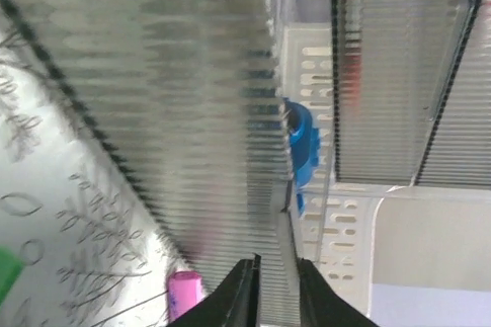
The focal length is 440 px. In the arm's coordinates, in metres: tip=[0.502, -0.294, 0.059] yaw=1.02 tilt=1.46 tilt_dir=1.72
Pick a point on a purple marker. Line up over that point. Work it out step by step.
Purple marker: pixel (186, 279)
Spot straight below the gripper: (151, 256)
Gap right in the image ≈ 0.014 m
Gap up in the image ≈ -0.014 m
Image right, in the arm's axes = (cos(yaw), sin(yaw)) = (cos(1.02), sin(1.02)) = (0.523, 0.852)
Image up, in the arm's axes = (-sin(yaw), cos(yaw)) = (-0.852, 0.523)
Move = gap right × image right + gap up × image up = 0.014 × (0.523, 0.852) + (-0.014) × (-0.852, 0.523) = (0.019, 0.005) m
Goal = tip + move = (0.502, -0.294) + (0.019, 0.005) = (0.521, -0.289) m
Distance to move = √(0.019² + 0.005²) = 0.01965 m
Lined up already (within 0.02 m)? 0.01965 < 0.02, so yes
